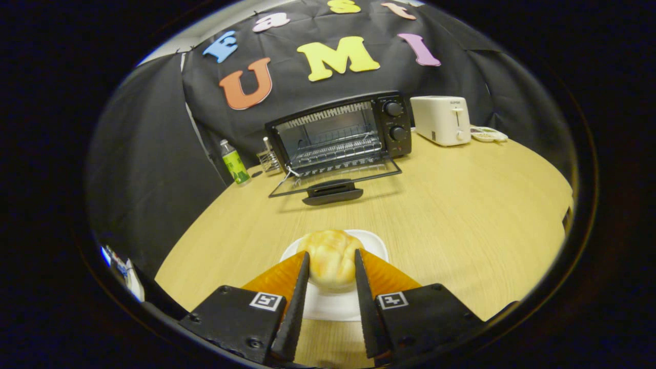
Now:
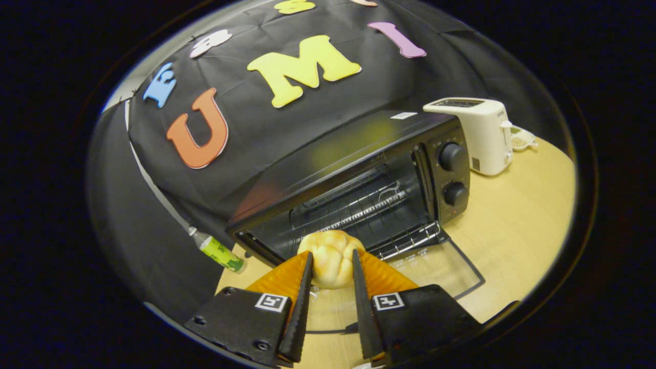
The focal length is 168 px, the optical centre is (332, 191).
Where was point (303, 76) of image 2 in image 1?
[335, 64]
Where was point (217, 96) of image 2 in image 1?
[269, 63]
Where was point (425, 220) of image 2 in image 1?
[378, 147]
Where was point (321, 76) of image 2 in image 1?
[348, 66]
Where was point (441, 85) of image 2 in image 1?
[446, 92]
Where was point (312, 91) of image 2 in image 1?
[339, 75]
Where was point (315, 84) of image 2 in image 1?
[342, 71]
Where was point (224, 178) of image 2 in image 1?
[256, 120]
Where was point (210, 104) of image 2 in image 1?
[263, 68]
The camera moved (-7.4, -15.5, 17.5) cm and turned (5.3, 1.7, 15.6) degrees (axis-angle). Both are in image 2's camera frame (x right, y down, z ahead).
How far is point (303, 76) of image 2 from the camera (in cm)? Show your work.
Match in image 1: (335, 64)
Lens distortion: too large to triangulate
Depth by eye ≈ 42.4 cm
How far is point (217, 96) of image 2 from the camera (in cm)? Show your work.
Match in image 1: (269, 63)
Lens distortion: too large to triangulate
Depth by eye ≈ 40.9 cm
